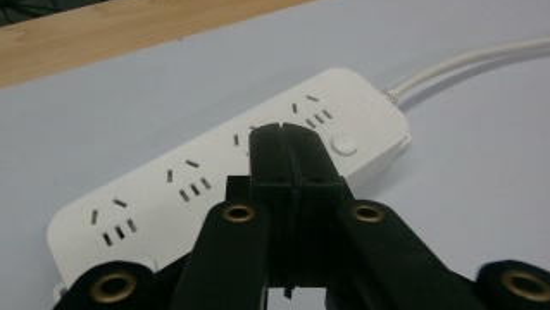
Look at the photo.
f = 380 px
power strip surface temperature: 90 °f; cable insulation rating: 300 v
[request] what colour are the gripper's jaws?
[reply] black
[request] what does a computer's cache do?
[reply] it keeps frequently used data close at hand so the computer can get to it faster.
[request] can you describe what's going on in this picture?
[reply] a black gripper with brass-coloured rings at its joints is held over a white power strip lying on a pale surface. the strip has several sockets and a cable running off to the right. there's a light wood-coloured band along the top left.
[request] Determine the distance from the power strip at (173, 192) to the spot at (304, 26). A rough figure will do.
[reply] 196 millimetres
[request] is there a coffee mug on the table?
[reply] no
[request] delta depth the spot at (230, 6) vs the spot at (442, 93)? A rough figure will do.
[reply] 66 millimetres
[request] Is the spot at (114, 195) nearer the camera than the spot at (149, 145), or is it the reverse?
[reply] the spot at (114, 195)
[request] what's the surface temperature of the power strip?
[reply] 90 °f
